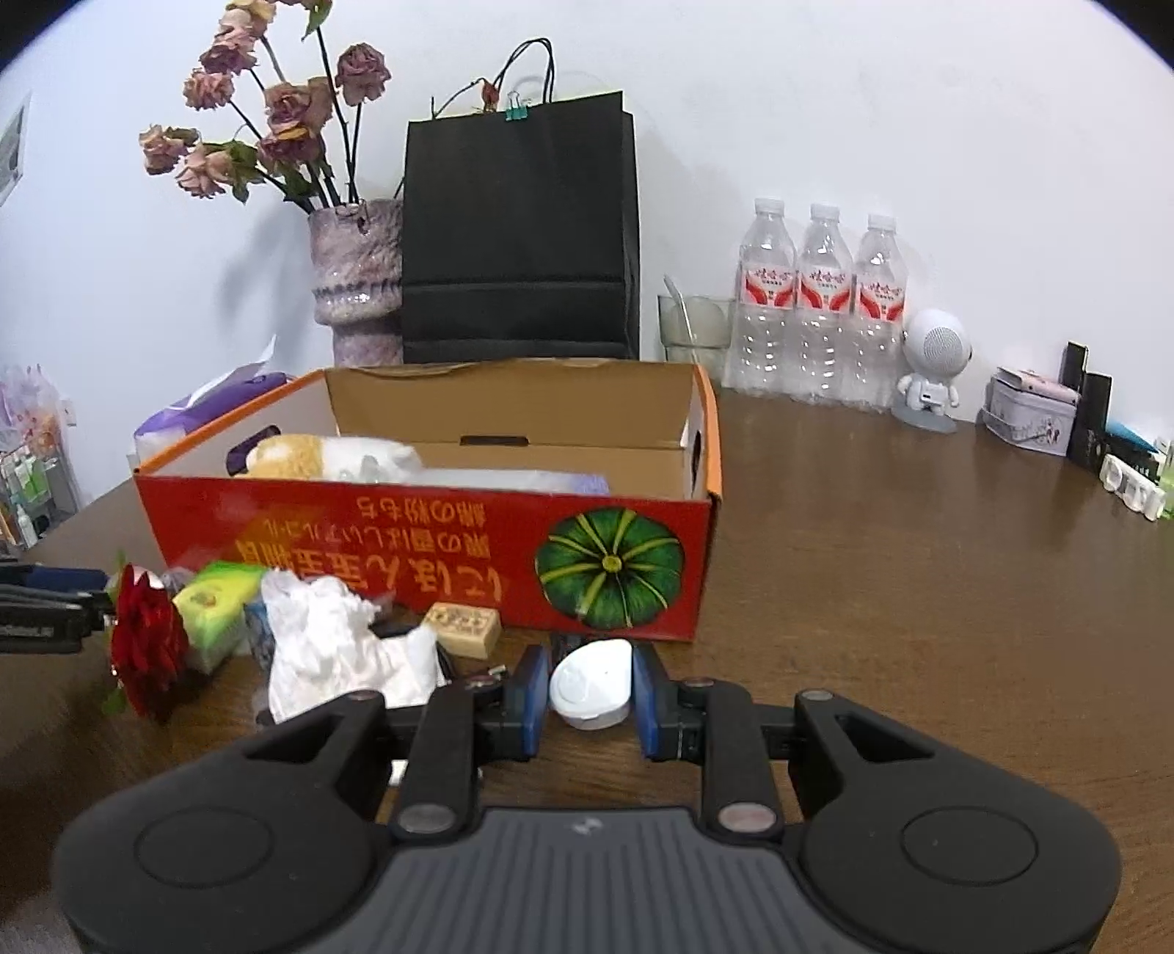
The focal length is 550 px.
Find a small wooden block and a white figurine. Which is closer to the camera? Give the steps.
Small wooden block: at (461, 627), depth ≈ 22.6 cm
White figurine: at (932, 366), depth ≈ 48.9 cm
Depths: 22.6 < 48.9
Answer: small wooden block
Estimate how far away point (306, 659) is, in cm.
15.5
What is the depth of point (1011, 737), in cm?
16.7
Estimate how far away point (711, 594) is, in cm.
26.5
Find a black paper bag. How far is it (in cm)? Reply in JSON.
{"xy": [521, 235], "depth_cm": 49.4}
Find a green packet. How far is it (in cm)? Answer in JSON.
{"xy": [213, 609], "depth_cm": 21.6}
